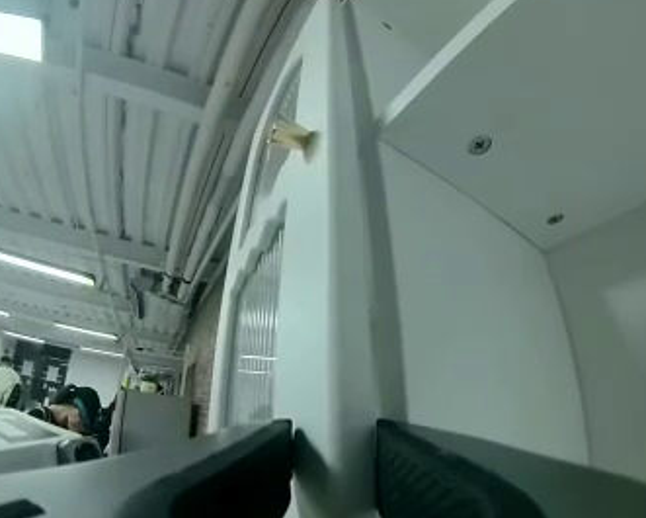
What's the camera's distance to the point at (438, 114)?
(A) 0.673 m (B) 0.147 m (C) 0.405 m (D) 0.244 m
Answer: B
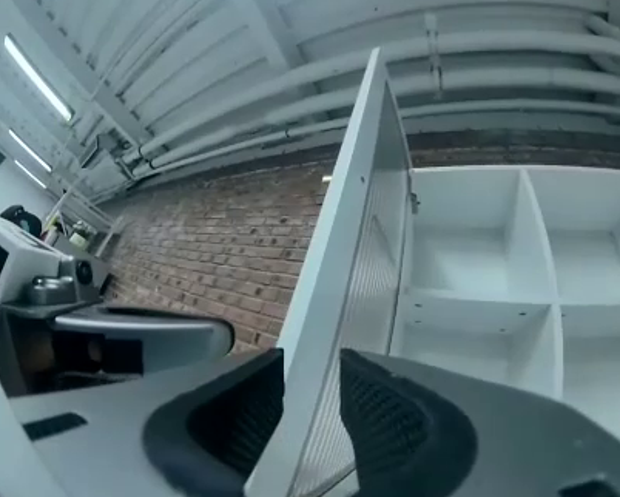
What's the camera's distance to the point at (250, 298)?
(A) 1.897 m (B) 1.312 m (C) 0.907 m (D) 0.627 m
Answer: C
